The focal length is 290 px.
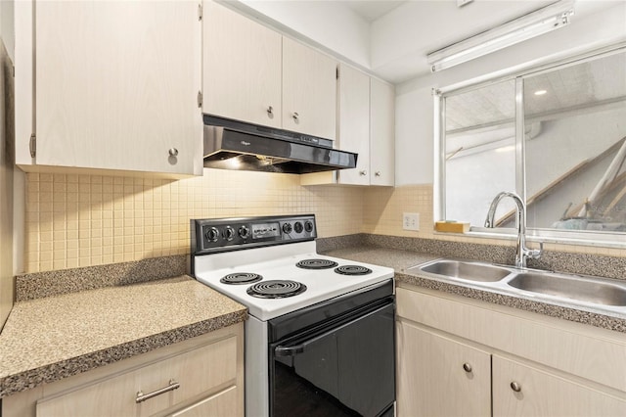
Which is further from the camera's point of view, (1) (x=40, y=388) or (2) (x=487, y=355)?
(2) (x=487, y=355)

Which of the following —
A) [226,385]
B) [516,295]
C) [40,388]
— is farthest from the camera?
[516,295]

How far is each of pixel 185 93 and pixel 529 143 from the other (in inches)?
74.9

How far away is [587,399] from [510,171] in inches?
48.9

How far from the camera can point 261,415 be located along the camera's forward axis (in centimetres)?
98

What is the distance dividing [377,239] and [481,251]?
2.50 ft

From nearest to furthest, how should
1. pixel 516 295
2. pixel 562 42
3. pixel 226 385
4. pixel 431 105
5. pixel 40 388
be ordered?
1. pixel 40 388
2. pixel 226 385
3. pixel 516 295
4. pixel 562 42
5. pixel 431 105

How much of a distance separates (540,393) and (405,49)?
6.06 ft

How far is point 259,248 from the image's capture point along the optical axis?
1.63 m

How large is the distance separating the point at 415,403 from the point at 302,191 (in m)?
1.36

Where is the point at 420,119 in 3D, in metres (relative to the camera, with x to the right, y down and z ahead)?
(0.78, -0.64, 2.12)

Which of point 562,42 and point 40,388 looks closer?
point 40,388

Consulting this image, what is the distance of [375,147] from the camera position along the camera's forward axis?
203cm

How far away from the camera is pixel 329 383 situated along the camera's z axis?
113cm

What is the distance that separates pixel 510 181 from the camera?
1831mm

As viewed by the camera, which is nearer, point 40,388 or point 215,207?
point 40,388

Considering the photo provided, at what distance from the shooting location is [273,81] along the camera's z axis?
4.77 ft

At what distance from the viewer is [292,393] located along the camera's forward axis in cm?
103

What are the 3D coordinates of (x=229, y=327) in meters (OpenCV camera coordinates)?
(-0.28, 0.40, 0.98)

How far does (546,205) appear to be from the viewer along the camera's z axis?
1695 millimetres

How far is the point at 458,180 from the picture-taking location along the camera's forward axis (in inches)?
81.7

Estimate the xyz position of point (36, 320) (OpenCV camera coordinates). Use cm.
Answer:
(-85, 34, 90)

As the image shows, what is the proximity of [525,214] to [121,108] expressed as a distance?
6.90 feet
